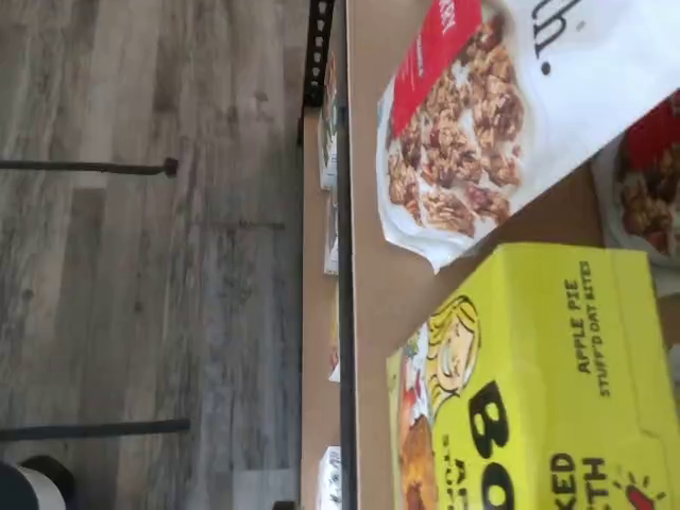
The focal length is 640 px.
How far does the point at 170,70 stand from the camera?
126.1 cm

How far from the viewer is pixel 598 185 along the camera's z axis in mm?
379

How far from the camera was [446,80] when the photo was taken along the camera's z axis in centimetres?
28.4

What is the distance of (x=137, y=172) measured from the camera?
1164mm

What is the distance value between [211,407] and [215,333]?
0.122 meters

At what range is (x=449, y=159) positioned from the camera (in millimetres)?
286

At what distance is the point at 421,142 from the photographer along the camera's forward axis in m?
0.306

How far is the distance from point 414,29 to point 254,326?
725 millimetres

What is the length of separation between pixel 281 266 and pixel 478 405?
934 mm

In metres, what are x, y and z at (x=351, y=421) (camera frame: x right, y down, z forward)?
(0.001, 0.082, 0.341)

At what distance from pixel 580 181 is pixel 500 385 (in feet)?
0.786

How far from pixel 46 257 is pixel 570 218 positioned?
3.118 feet

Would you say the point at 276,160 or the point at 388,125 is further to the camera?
the point at 276,160

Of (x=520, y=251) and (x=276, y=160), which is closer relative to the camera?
(x=520, y=251)

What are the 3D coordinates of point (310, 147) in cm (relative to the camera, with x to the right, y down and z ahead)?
(-6.8, -21.3, 114.0)

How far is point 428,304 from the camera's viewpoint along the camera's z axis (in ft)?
1.151

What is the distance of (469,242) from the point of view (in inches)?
12.45

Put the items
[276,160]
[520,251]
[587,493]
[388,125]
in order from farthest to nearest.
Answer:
[276,160], [388,125], [520,251], [587,493]

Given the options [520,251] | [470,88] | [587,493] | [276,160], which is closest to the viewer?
[587,493]

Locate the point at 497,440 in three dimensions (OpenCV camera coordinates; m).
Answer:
(0.044, 0.051, 0.189)

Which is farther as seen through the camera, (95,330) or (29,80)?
(29,80)

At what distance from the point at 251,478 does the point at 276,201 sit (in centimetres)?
48.2

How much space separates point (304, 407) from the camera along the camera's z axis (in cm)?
96.6
